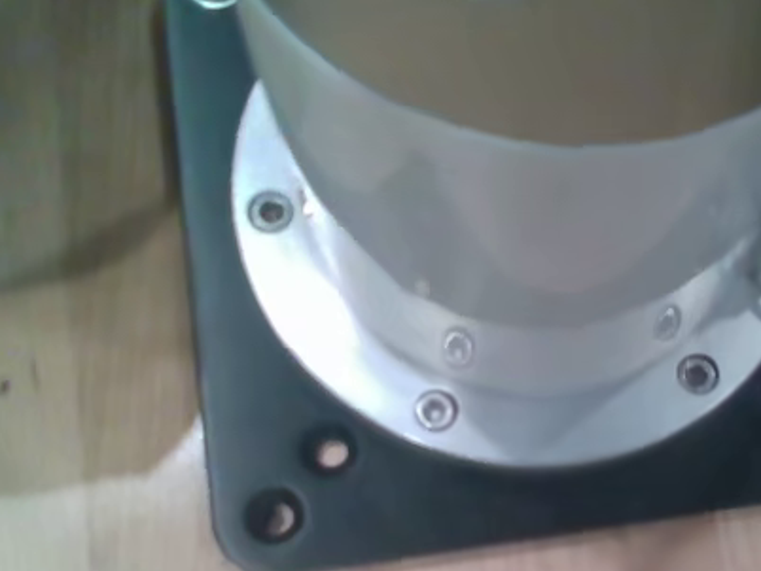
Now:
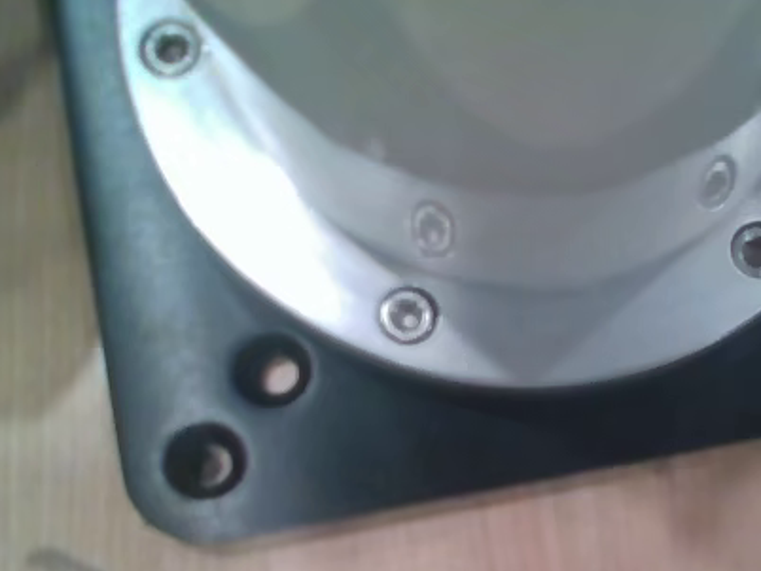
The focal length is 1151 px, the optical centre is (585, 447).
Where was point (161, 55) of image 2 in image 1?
[263, 216]
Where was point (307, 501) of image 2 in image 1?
[349, 549]
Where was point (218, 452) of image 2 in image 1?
[283, 509]
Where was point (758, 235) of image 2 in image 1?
[697, 363]
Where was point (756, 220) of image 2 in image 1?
[695, 352]
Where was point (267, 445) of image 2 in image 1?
[321, 504]
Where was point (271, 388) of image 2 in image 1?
[326, 462]
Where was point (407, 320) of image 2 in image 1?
[435, 414]
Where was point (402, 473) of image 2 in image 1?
[423, 530]
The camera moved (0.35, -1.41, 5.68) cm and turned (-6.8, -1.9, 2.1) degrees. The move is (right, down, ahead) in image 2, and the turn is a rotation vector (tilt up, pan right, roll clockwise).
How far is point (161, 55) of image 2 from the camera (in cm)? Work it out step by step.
Match in image 1: (263, 216)
Lens distortion: small
Corrected for the turn = (263, 216) rotated by (6.8, 1.9, -2.1) degrees = (284, 84)
Shift in x = 284 - 161 = 123 px
Pixels from centre = 284 - 585 = -301 px
Depth = (focal length × move right - pixels from centre × move ahead) / shift = (1151 × 0.35 - (-301) × 5.68) / 123 = (402.85 - (-1709.68)) / 123 = 2112.53 / 123 = 17.2 cm
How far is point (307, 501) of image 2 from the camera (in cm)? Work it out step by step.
Match in image 1: (349, 549)
Lens distortion: small
Corrected for the turn = (349, 549) rotated by (6.8, 1.9, -2.1) degrees = (391, 420)
Shift in x = 391 - 307 = 84 px
Pixels from centre = 391 - 585 = -194 px
Depth = (focal length × move right - pixels from centre × move ahead) / shift = (1151 × 0.35 - (-194) × 5.68) / 84 = (402.85 - (-1101.92)) / 84 = 1504.77 / 84 = 17.9 cm
